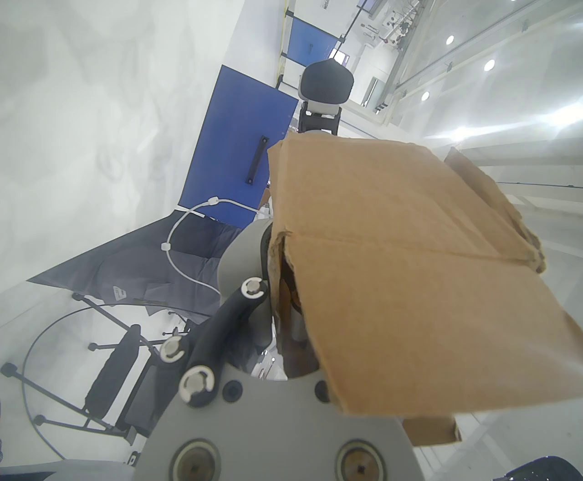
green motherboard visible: No
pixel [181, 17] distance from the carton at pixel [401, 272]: 398 millimeters
